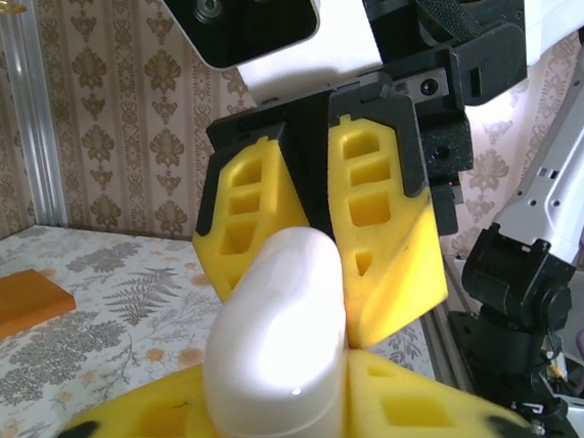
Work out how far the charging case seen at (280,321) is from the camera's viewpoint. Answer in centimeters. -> 5.9 centimeters
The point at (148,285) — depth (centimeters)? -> 56.7 centimeters
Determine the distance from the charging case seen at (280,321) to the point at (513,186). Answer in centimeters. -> 72.1 centimeters
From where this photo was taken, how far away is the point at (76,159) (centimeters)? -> 77.4 centimeters
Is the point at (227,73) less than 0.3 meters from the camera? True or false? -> false
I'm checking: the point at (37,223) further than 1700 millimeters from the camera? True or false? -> false
